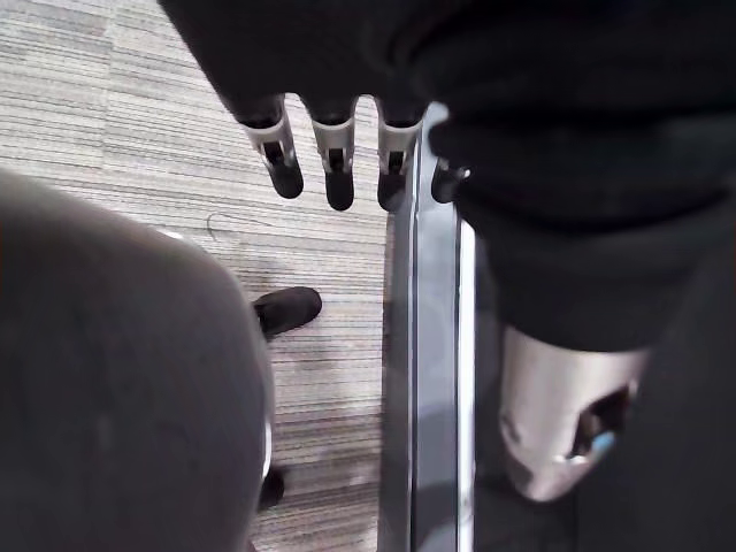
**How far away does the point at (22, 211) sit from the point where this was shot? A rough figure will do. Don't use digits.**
one hundred twenty-one millimetres

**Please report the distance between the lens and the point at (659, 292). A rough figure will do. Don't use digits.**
sixty-five millimetres

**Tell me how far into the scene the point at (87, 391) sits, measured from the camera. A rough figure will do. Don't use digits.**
one hundred thirteen millimetres

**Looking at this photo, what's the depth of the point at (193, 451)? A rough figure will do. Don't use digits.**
one hundred forty millimetres

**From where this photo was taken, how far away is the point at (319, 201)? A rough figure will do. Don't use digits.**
six hundred one millimetres

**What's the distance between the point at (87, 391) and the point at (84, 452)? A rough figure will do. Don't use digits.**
nineteen millimetres

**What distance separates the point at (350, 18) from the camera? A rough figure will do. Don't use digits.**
sixty-one millimetres

